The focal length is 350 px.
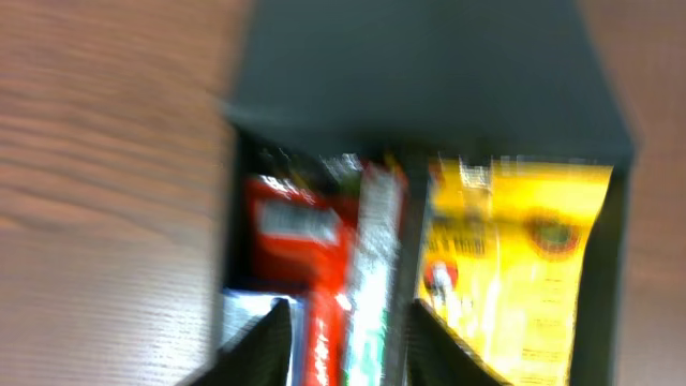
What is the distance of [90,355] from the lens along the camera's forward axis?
0.718ft

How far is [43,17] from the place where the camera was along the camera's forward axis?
0.709ft

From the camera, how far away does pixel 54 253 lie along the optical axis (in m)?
0.22

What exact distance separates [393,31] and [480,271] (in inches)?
5.13

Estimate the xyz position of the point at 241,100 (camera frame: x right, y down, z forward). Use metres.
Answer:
(-0.044, -0.039, 0.147)

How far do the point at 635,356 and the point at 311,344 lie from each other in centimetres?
25.3

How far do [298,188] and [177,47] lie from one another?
12.6 centimetres

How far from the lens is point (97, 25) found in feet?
0.72

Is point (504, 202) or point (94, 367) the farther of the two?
point (94, 367)

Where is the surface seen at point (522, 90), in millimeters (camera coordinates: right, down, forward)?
(90, -52, 177)

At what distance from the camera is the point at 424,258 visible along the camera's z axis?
167mm

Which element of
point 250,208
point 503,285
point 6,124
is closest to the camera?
point 503,285

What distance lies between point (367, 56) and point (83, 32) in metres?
0.19

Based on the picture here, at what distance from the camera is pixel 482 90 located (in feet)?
0.56

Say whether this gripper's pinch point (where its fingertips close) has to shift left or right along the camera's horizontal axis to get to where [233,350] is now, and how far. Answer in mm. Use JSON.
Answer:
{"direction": "left", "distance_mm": 20}

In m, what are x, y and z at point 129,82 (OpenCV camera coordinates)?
(-0.139, -0.071, 0.221)

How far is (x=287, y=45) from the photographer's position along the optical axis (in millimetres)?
165

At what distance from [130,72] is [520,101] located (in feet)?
0.76

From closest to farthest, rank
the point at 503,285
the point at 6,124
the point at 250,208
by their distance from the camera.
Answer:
the point at 503,285, the point at 250,208, the point at 6,124

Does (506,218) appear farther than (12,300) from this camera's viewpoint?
No

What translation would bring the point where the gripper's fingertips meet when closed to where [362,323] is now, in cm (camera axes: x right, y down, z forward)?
(0.9, 2.7, 6.8)

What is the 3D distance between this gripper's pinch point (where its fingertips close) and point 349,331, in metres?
0.08

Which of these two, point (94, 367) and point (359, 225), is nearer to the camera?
point (359, 225)

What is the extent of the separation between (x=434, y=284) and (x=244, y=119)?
0.12 m

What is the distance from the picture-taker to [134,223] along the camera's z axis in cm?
22.1

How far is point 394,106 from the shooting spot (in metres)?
0.16

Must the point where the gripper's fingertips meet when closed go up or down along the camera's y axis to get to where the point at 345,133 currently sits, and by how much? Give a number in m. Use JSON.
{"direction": "up", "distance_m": 0.060}
